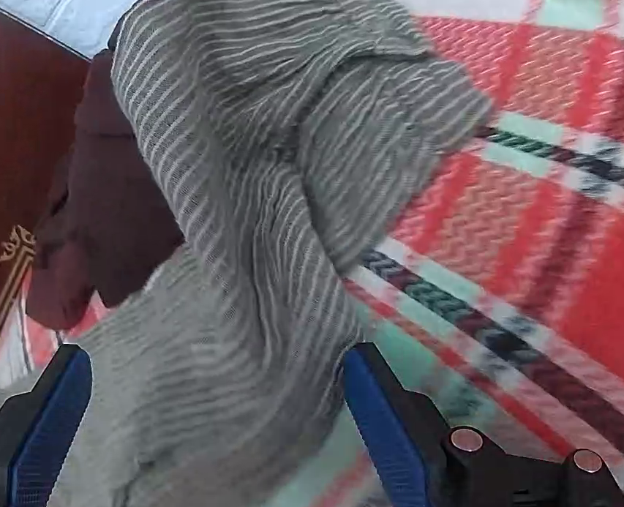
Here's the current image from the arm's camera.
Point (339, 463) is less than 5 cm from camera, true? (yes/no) no
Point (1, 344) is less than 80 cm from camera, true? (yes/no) yes
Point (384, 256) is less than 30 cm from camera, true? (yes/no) yes
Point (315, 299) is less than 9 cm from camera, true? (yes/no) no
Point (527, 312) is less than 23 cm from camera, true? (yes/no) yes
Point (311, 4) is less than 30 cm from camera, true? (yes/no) yes
